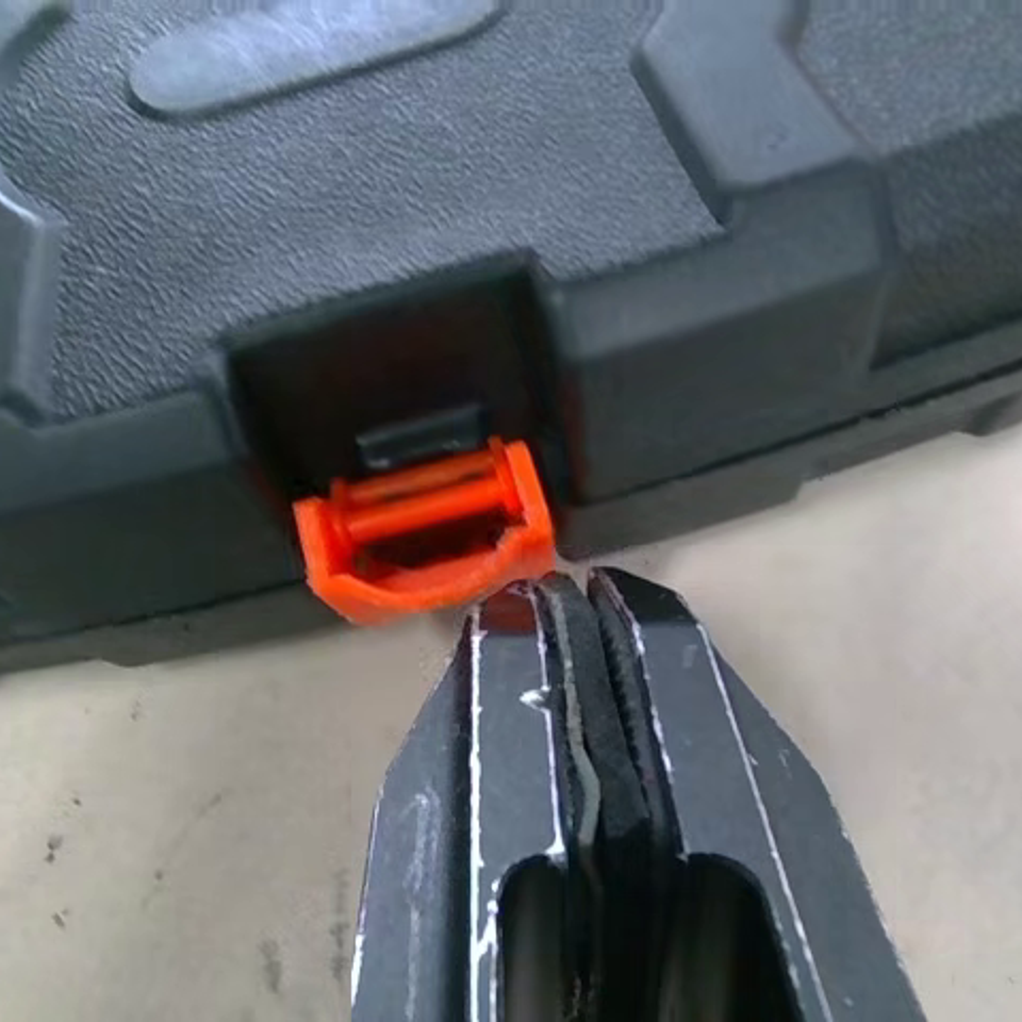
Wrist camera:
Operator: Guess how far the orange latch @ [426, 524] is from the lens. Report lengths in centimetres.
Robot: That's 8.4 cm.
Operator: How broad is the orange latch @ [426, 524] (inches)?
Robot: Looks like 0.6 in.
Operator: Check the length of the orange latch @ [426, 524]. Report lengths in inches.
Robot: I'd put the orange latch @ [426, 524] at 0.9 in.
